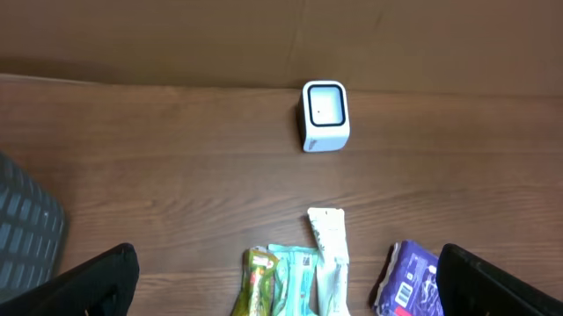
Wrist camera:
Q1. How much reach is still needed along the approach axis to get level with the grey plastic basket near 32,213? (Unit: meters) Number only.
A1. 0.213

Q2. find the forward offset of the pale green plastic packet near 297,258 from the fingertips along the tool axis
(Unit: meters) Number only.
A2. 0.282

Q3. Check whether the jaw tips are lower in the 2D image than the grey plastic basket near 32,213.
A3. yes

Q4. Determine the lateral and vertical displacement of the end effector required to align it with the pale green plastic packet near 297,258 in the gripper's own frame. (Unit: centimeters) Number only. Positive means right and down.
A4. +2.5, +28.5

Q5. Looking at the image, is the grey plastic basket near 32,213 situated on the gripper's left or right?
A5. left

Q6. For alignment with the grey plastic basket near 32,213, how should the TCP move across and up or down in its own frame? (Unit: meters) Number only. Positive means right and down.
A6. -0.311, +0.143

